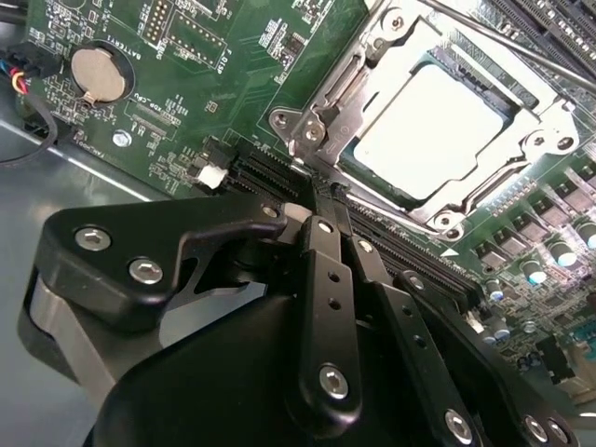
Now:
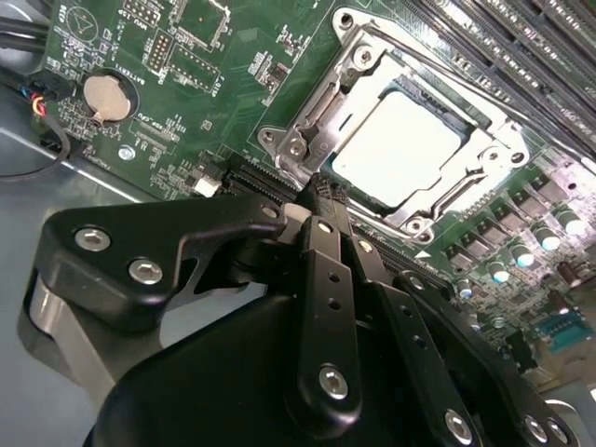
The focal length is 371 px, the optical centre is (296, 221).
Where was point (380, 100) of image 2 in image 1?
[412, 75]
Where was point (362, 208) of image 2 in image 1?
[385, 200]
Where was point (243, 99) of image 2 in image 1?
[253, 75]
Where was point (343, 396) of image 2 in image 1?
on the gripper
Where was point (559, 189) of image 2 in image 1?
out of view
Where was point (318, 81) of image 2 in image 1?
[340, 54]
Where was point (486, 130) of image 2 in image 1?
[532, 111]
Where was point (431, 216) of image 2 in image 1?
[462, 210]
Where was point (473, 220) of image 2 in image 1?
[508, 214]
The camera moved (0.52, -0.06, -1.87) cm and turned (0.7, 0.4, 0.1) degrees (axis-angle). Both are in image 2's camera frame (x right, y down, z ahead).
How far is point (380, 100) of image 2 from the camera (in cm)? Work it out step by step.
Same point in image 1: (412, 75)
Lens distortion: small
Corrected for the turn = (412, 75) rotated by (-0.7, -0.4, -0.1) degrees = (408, 80)
Shift in x = 408 - 380 = 28 px
Pixels from centre = 408 - 296 = 112 px
Depth = (focal length * move right - pixels from centre * move ahead) / shift = (371 * 0.52 - 112 * (-1.87)) / 28 = (192.92 - (-209.44)) / 28 = 402.36 / 28 = 14.4 cm
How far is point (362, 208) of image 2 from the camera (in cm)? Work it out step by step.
Same point in image 1: (385, 200)
Lens distortion: small
Corrected for the turn = (385, 200) rotated by (-0.7, -0.4, -0.1) degrees = (382, 204)
Shift in x = 382 - 362 = 20 px
Pixels from centre = 382 - 296 = 86 px
Depth = (focal length * move right - pixels from centre * move ahead) / shift = (371 * 0.52 - 86 * (-1.87)) / 20 = (192.92 - (-160.82)) / 20 = 353.74 / 20 = 17.7 cm
